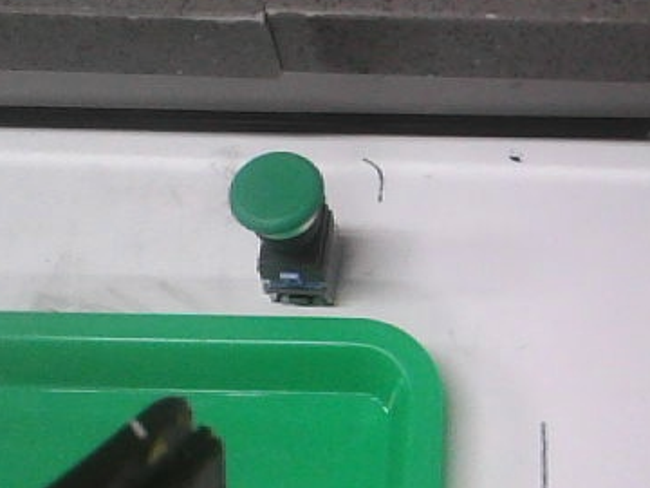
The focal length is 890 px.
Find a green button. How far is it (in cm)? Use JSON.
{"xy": [278, 188], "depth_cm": 35.4}
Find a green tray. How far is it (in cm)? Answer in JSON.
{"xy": [325, 405], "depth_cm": 38.3}
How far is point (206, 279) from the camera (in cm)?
41.7
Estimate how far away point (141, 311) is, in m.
0.410
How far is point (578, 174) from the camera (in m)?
0.445
